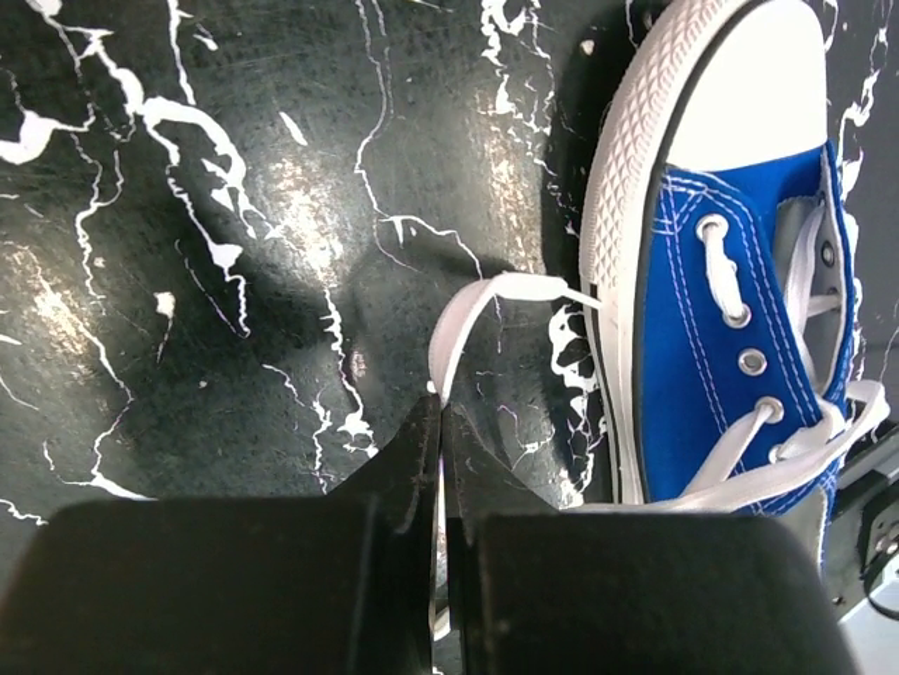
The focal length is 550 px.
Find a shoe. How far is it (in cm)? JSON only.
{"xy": [715, 280], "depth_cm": 18.2}
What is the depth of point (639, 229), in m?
0.178
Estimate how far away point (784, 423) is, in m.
0.186
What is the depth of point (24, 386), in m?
0.141
